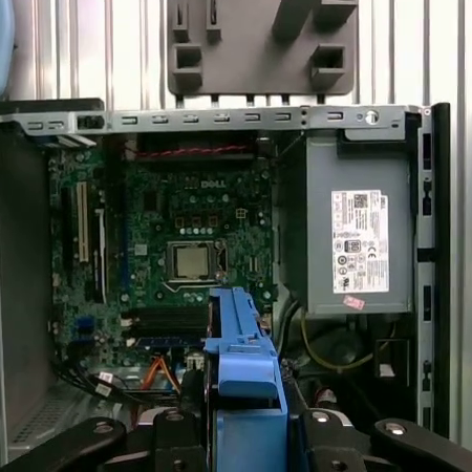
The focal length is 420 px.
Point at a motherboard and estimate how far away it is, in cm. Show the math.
Location: (147, 236)
Edge pixels: (52, 258), (271, 253)
Size in the image = √((271 − 52)² + (258 − 253)²) = 219 px
True size ≈ 24.1 cm
Depth = focal length × true size / size in the image = 420 × 24.1 / 219 = 46.2 cm
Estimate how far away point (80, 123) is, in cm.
29.7
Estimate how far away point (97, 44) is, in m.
0.46
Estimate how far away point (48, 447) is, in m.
0.10
